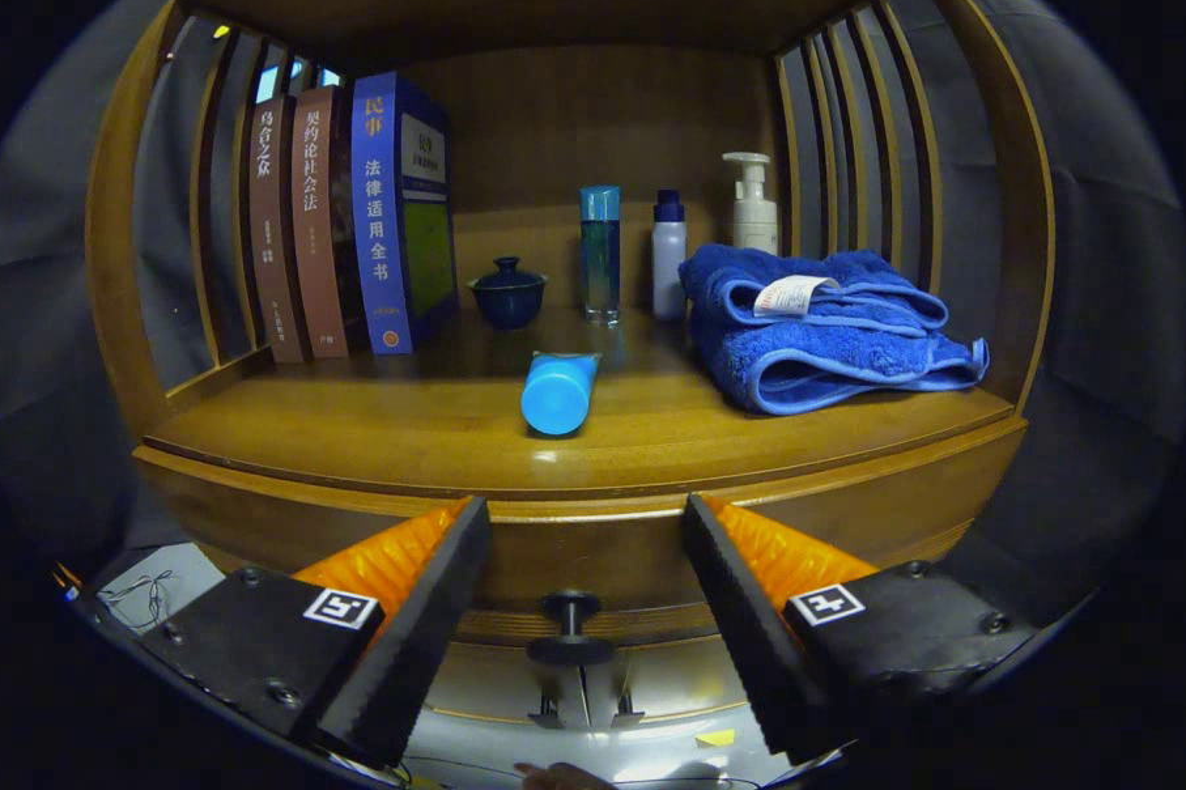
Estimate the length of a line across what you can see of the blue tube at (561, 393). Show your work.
Real size ~ 3.0 cm
Edge pixels: (524, 386), (590, 399)
Size in pixels = sqrt((590 - 524)**2 + (399 - 386)**2) = 67 px
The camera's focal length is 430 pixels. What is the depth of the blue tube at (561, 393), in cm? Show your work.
Distance = focal length * real size / size in pixels = 430 * 3.0 / 67 = 19.3 cm
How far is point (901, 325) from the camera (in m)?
0.195
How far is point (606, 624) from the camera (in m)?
0.143
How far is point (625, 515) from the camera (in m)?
0.134
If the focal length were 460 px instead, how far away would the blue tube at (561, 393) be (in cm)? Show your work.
Distance = focal length * real size / size in pixels = 460 * 3.0 / 67 = 20.6 cm
